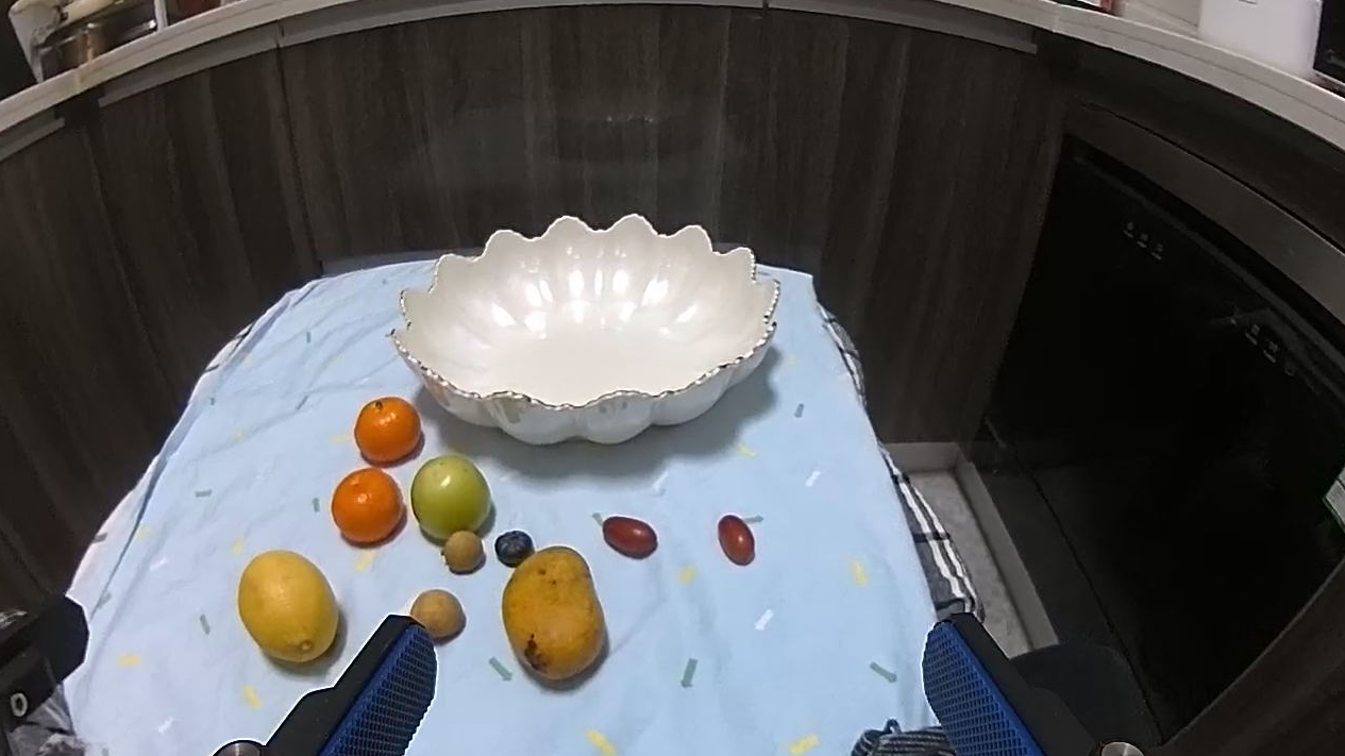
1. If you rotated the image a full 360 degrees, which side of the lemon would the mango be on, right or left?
right
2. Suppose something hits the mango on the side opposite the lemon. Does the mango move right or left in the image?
left
